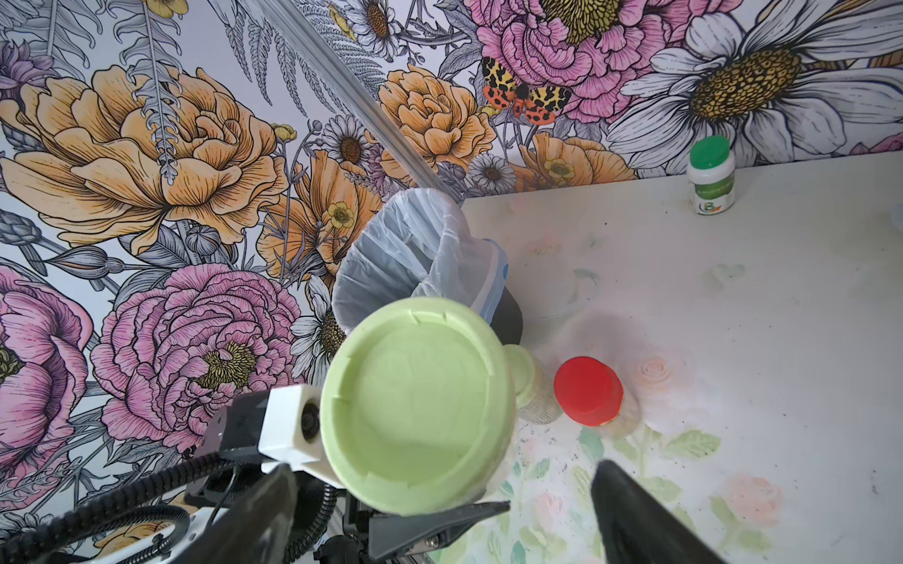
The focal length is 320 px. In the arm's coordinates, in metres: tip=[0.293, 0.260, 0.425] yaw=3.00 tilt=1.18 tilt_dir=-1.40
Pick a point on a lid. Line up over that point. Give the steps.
Lid: at (415, 404)
Spot straight below the gripper: (470, 480)
Offset right in the picture ≈ -0.015 m
Offset up in the picture ≈ 0.023 m
Picture right, in the arm's axes = (cos(yaw), sin(yaw)) = (cos(3.00), sin(3.00)) = (-0.990, 0.141)
Picture up, in the arm's axes = (-sin(yaw), cos(yaw)) = (-0.141, -0.990)
Move = offset right * picture right + offset up * picture up = -0.015 * (-0.990, 0.141) + 0.023 * (-0.141, -0.990) = (0.012, -0.025) m
Goal = tip + move = (0.293, 0.260) + (0.012, -0.025) = (0.305, 0.235) m
Length of the move = sqrt(0.012^2 + (-0.025)^2) = 0.028 m
Lined up before moving (within 0.02 m)? 0.028 >= 0.02, so no
